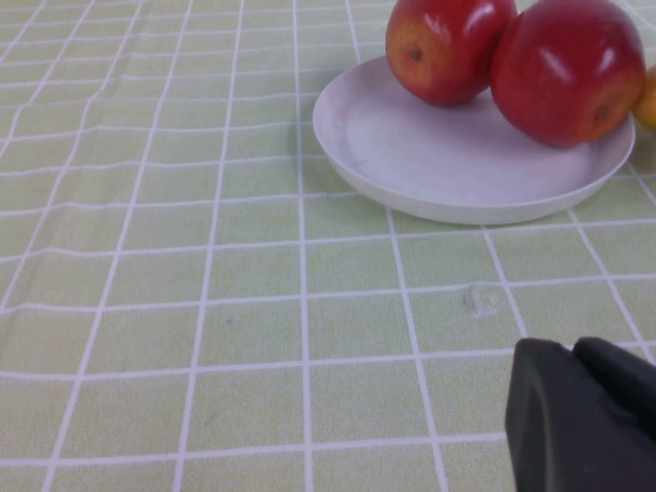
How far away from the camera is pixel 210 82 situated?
0.464 meters

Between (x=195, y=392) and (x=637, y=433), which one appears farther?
(x=195, y=392)

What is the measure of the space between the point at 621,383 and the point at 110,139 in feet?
1.242

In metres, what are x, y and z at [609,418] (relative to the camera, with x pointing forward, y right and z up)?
(0.080, 0.037, -0.021)

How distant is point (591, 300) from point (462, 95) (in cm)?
16.6

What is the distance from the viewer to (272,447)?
23.7cm

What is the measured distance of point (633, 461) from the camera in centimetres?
6.9

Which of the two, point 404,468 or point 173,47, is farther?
point 173,47

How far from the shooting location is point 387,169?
1.203 ft

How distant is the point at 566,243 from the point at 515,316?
6.0 centimetres

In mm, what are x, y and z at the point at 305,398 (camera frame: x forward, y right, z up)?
(253, -7, -59)

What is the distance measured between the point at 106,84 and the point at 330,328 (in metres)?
0.298

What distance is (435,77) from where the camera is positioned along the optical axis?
379 millimetres

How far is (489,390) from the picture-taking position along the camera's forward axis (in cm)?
25.1

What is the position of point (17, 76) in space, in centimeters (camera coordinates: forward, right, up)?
(48.6, -23.8, 13.9)

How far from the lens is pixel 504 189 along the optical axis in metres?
0.346

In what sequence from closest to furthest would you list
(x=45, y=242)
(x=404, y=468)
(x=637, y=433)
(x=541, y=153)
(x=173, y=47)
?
(x=637, y=433) → (x=404, y=468) → (x=45, y=242) → (x=541, y=153) → (x=173, y=47)

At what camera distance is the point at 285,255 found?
317 millimetres

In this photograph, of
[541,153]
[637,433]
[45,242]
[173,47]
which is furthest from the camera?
[173,47]

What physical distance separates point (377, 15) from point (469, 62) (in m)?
0.201

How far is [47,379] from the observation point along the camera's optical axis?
0.876ft

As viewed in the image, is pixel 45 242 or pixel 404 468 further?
pixel 45 242

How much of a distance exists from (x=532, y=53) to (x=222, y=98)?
0.699ft
